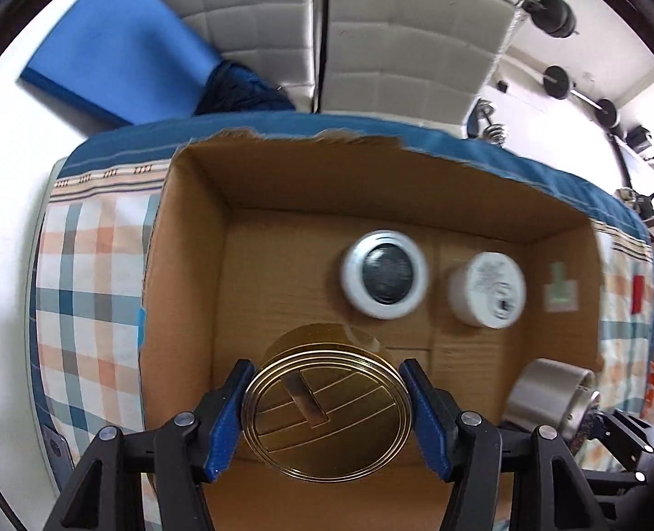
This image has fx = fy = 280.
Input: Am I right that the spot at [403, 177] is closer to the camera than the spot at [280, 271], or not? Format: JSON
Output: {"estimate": true}
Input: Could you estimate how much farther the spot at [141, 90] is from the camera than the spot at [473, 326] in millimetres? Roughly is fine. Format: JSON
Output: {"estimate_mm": 146}
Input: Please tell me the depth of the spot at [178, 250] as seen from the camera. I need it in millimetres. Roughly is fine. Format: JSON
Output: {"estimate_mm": 168}
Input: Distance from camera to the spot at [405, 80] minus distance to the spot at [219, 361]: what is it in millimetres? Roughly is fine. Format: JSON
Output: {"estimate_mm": 315}
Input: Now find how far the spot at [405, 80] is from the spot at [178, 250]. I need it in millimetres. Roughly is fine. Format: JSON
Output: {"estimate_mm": 644}
